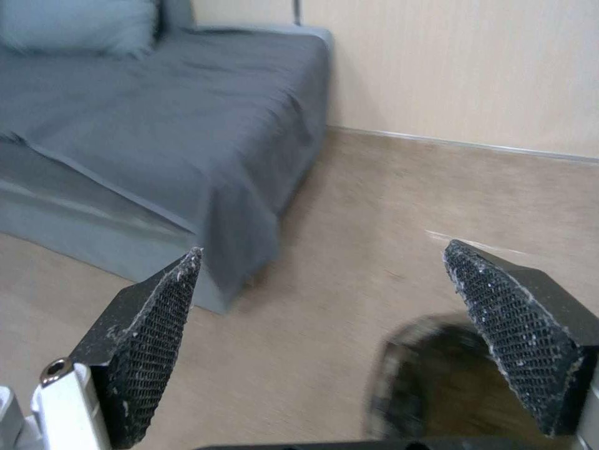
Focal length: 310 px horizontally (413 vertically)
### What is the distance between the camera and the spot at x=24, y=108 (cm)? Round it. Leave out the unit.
67

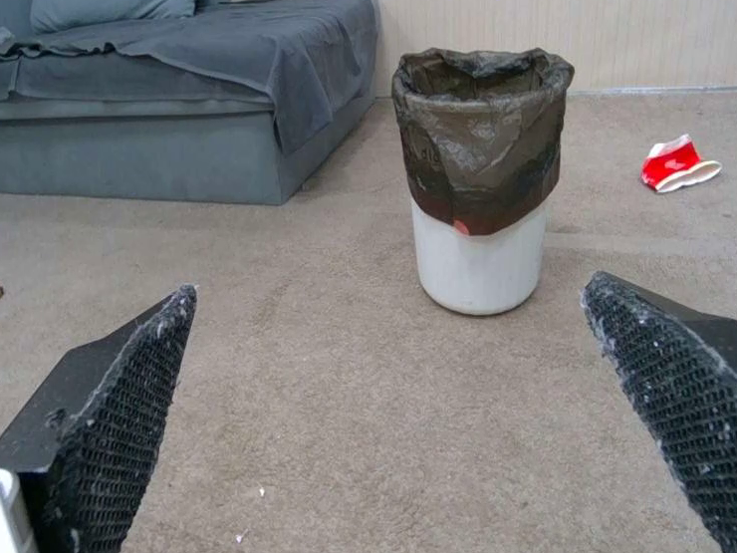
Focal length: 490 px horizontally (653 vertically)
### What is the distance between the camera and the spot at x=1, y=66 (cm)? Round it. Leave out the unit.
115

